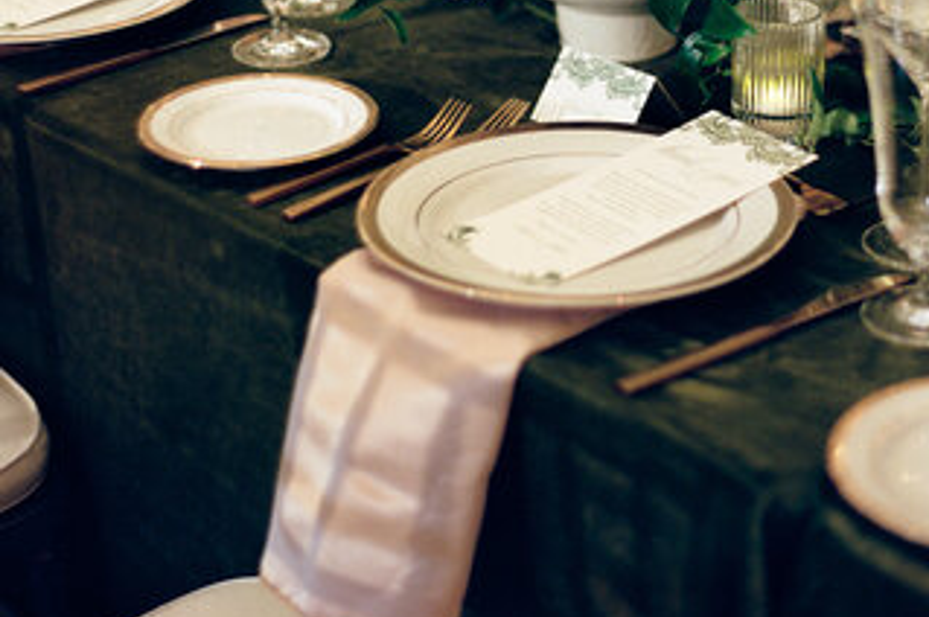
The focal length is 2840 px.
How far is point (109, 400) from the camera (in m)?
2.06
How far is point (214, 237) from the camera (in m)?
1.86
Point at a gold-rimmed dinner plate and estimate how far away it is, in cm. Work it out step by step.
Location: (525, 170)
Edges: (362, 199), (787, 240)
Apparent size = √((787 - 362)² + (240 - 199)²) = 427 px
Real size ≈ 26.7 cm
Distance from the camera = focal length · real size / apparent size = 2840 · 26.7 / 427 = 177.6 cm
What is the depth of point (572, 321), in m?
1.69
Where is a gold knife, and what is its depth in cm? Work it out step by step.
Location: (764, 333)
Edges: (618, 388), (907, 272)
Apparent size = √((907 - 618)² + (388 - 272)²) = 311 px
Real size ≈ 18.6 cm
Distance from the camera = focal length · real size / apparent size = 2840 · 18.6 / 311 = 169.9 cm
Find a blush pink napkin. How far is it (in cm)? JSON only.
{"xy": [394, 449], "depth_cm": 168.7}
